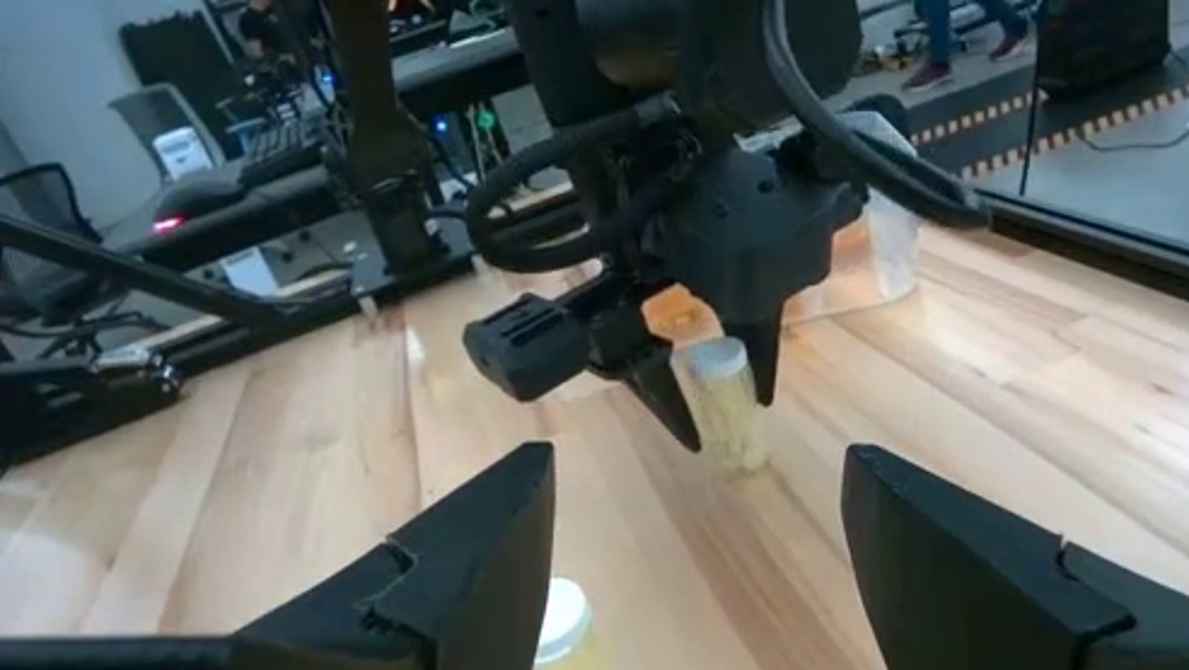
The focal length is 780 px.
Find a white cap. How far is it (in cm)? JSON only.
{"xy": [569, 610], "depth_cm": 23.5}
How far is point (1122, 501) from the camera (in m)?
0.290
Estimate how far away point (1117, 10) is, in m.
2.956
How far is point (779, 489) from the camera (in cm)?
35.2
